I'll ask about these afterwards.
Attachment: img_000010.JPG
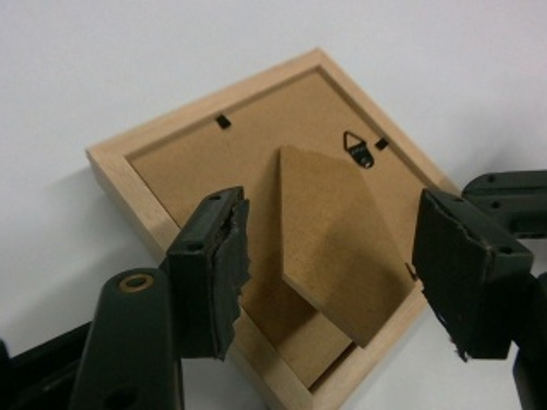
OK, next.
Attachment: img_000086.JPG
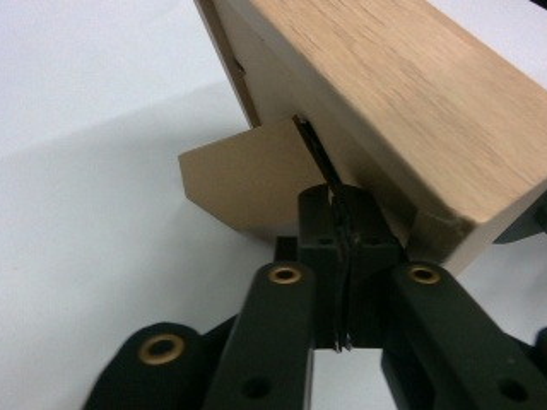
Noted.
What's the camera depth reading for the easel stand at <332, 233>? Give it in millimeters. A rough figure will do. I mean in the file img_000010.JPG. Maybe 117 mm.
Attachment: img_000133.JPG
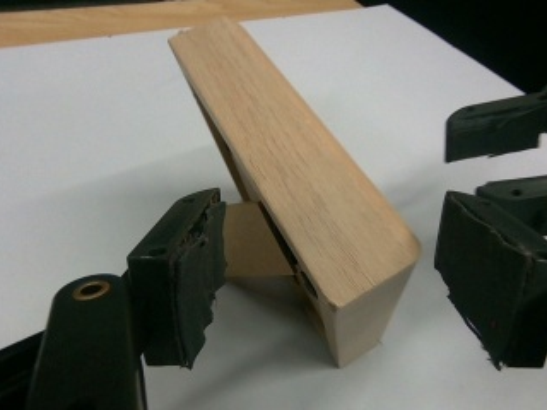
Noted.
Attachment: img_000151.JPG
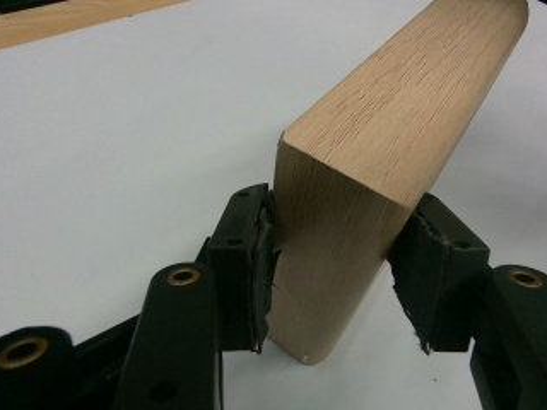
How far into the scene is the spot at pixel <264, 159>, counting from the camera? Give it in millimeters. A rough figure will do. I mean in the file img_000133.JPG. Estimated at 109 mm.
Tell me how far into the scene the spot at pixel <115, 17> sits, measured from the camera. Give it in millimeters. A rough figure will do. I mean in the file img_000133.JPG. Estimated at 403 mm.
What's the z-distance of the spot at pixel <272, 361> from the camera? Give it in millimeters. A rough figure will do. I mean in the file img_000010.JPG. Around 115 mm.
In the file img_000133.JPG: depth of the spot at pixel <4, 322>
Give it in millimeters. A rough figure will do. 175 mm or so.
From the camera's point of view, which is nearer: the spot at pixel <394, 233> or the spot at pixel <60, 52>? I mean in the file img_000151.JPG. The spot at pixel <394, 233> is closer to the camera.
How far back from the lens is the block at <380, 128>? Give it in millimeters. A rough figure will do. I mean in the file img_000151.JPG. Close to 82 mm.
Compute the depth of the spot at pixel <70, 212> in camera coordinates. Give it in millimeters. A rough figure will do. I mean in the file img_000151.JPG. Looks like 207 mm.
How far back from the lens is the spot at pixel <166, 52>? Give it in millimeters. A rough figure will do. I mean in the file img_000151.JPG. It's about 305 mm away.
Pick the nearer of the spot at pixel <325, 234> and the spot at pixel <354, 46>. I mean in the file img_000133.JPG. Closer: the spot at pixel <325, 234>
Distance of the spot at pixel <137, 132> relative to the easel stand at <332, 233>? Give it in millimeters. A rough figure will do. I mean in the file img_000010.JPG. It comes to 81 mm.
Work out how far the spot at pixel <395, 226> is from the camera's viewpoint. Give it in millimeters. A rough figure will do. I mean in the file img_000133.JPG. Roughly 96 mm from the viewpoint.
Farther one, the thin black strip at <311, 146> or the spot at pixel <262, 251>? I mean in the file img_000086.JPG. The more distant is the spot at pixel <262, 251>.
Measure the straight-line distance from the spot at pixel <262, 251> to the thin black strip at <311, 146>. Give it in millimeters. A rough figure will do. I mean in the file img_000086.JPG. Somewhere around 81 mm.
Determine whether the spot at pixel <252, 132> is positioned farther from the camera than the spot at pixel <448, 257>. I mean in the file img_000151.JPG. Yep.
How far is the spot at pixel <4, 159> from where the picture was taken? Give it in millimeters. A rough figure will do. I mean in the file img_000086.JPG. The spot at pixel <4, 159> sits about 180 mm away.
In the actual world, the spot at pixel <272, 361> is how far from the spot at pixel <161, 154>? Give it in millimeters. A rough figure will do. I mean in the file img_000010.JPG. The distance is about 84 mm.
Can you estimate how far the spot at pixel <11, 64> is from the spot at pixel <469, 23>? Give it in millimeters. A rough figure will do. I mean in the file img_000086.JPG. I get 373 mm.
